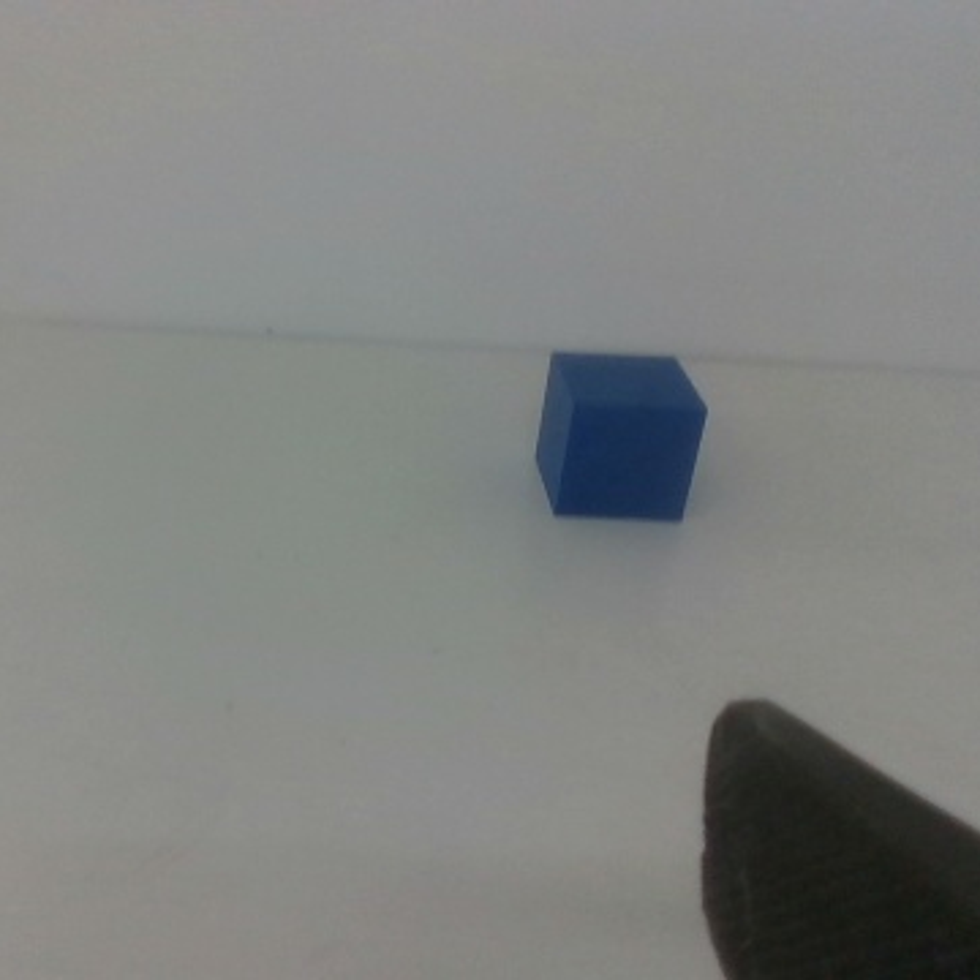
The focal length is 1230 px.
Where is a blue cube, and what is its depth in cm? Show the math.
Location: (624, 409)
Edges: (540, 433), (698, 440)
Size in the image = √((698 - 540)² + (440 - 433)²) = 158 px
Physical size ≈ 6.1 cm
Depth = focal length · physical size / size in the image = 1230 · 6.1 / 158 = 47.5 cm
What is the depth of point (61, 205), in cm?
61.8
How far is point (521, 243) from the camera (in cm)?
61.2
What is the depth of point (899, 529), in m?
0.490
